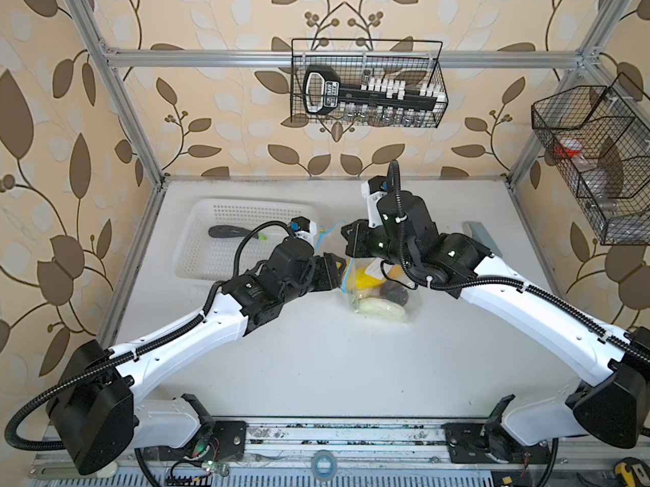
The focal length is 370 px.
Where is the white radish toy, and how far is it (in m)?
(387, 310), 0.880 m
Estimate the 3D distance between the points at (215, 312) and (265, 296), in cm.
8.3
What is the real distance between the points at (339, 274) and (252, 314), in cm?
24.6
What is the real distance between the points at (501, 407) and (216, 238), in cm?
79.2
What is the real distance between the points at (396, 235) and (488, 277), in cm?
13.8
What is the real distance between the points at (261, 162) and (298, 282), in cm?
66.5
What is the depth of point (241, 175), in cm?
126.4
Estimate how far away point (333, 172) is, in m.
1.255
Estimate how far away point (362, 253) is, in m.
0.658
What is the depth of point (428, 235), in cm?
56.0
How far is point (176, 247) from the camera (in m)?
0.949
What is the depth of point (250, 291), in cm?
58.0
